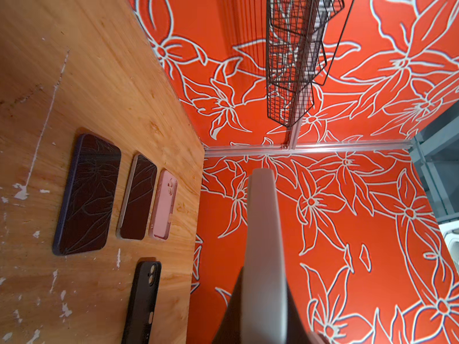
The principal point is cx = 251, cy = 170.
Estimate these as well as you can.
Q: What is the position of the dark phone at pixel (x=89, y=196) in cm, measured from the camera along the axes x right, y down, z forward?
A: -23.1, 4.0, 26.5
